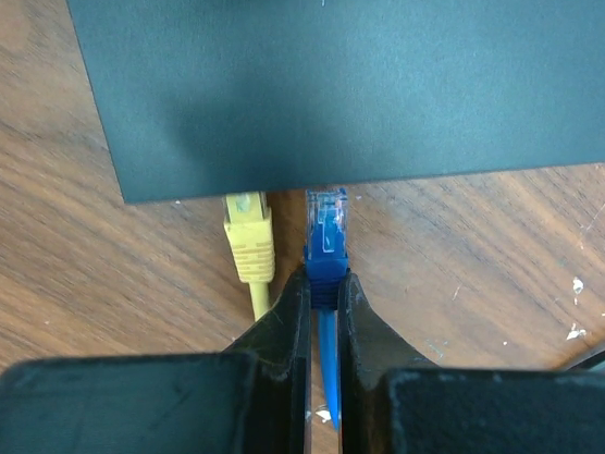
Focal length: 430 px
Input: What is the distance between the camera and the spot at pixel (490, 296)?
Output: Roughly 6.3 in.
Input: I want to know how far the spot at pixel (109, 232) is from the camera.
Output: Somewhere near 5.5 in.
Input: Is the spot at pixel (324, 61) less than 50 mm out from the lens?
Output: No
